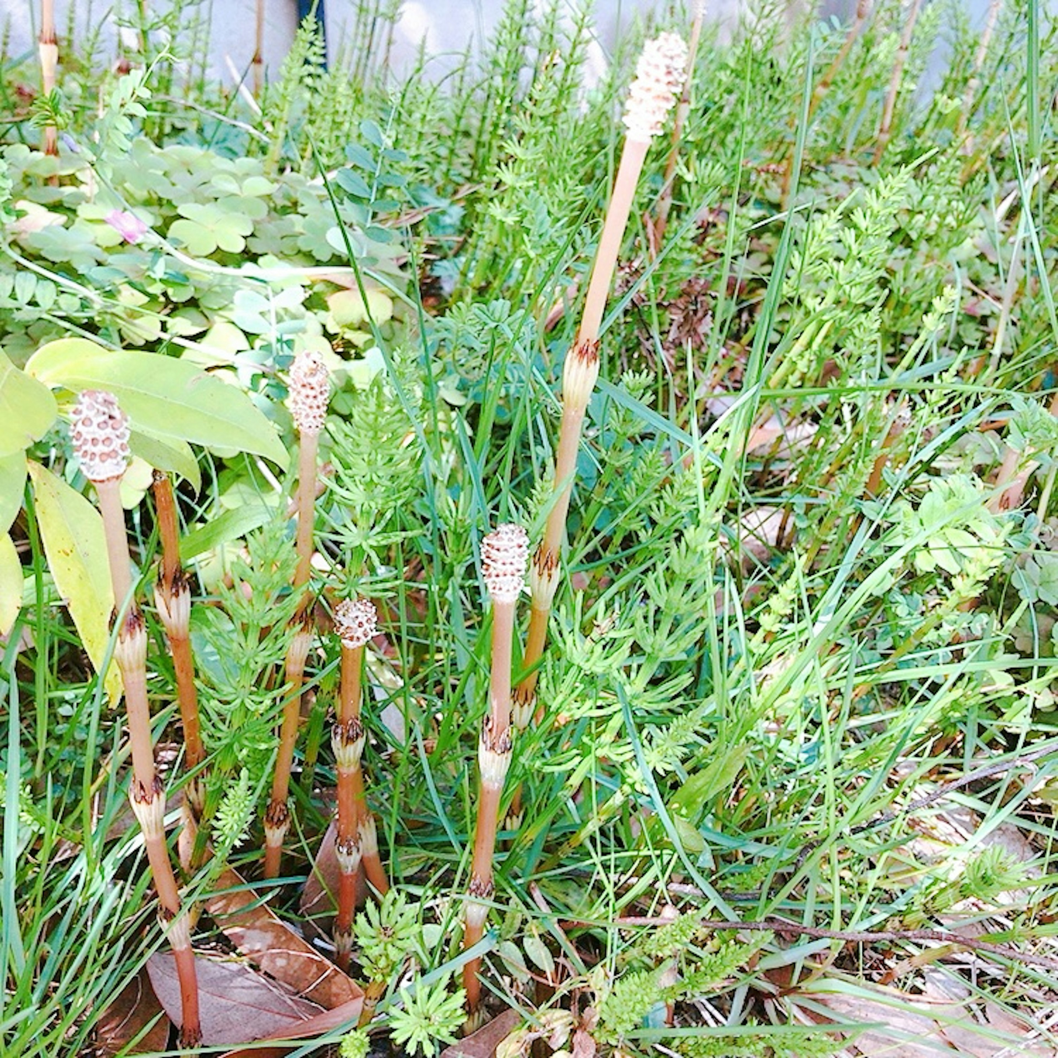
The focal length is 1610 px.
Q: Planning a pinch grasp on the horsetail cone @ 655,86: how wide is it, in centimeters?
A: 1.1 centimeters
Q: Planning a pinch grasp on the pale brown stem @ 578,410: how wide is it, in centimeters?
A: 0.6 centimeters
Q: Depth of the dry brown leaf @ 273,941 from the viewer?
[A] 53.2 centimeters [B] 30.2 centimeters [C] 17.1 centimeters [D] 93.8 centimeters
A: [A]
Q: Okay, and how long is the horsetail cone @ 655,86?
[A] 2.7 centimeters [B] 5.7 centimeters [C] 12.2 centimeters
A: [A]
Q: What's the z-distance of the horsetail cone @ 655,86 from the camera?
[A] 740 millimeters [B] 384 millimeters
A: [B]
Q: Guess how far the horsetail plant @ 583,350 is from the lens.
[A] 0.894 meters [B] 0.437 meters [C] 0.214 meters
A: [B]
